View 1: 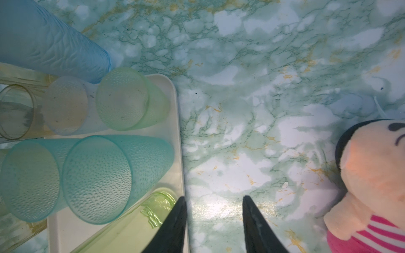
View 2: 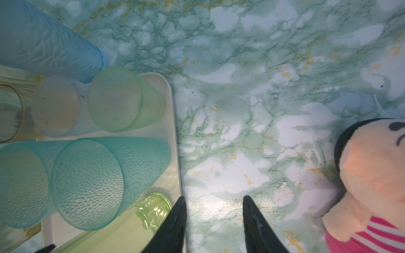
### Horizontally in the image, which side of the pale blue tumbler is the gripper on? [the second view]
right

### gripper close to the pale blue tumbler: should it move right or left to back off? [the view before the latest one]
right

